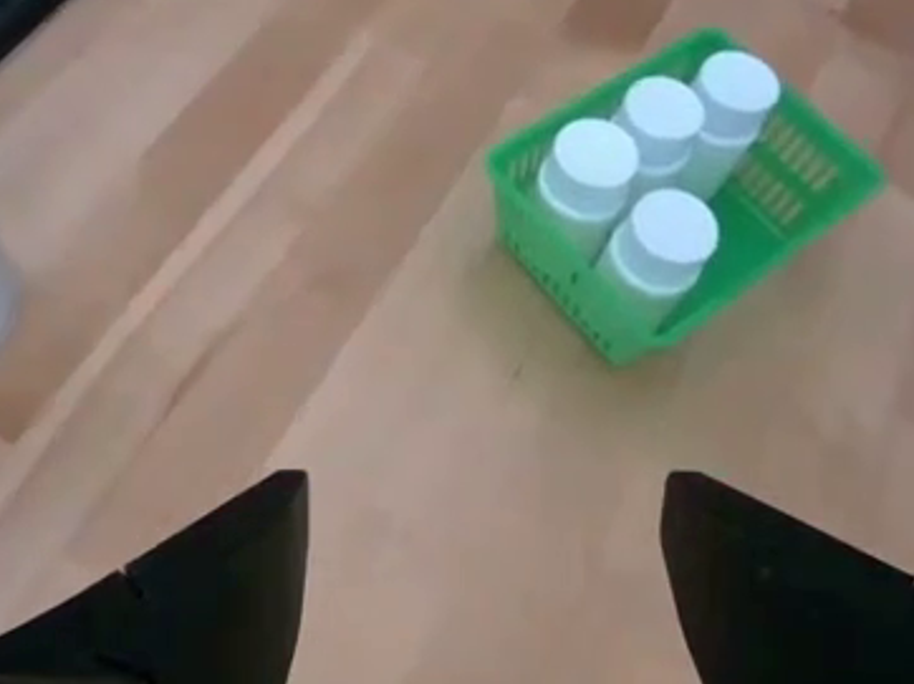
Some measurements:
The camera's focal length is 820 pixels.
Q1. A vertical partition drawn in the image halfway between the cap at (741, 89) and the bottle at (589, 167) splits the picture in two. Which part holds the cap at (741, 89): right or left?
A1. right

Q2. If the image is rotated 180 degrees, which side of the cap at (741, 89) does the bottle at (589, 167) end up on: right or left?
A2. right

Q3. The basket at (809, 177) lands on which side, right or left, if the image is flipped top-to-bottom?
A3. right

